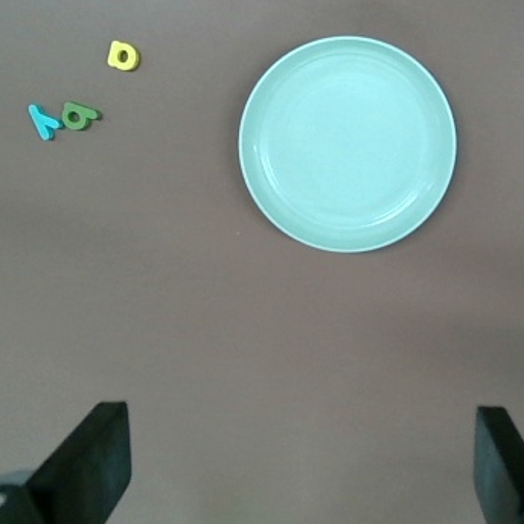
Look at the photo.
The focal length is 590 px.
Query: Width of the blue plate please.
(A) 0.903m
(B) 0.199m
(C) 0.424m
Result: B
